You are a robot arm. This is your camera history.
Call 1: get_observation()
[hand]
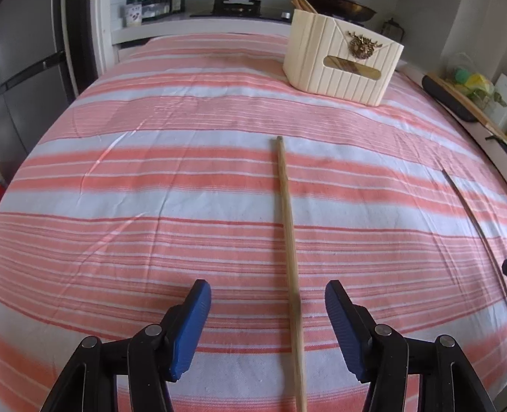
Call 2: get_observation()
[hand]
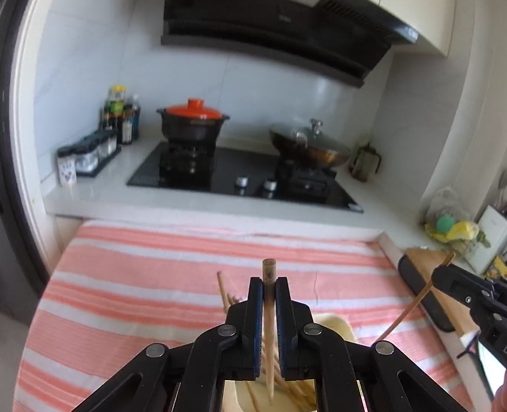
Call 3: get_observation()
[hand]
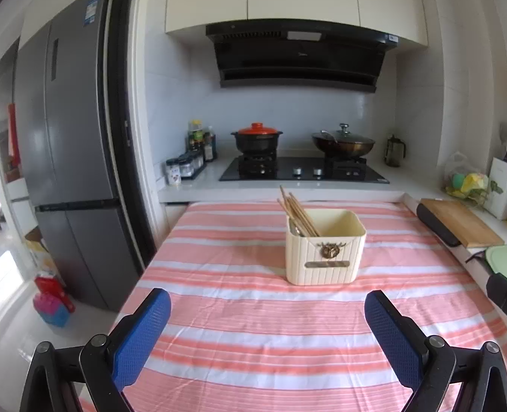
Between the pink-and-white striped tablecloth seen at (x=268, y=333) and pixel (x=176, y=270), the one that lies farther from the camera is pixel (x=176, y=270).
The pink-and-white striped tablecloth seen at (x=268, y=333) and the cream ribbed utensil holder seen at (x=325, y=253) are 18.9 centimeters apart.
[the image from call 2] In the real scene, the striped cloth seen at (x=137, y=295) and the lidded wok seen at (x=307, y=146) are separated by 59.3 centimeters, point to point.
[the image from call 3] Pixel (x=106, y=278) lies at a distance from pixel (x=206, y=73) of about 131.6 centimeters.
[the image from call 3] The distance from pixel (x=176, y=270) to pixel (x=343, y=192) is 65.2 centimeters.
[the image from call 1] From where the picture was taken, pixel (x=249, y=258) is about 13.8 centimeters away.
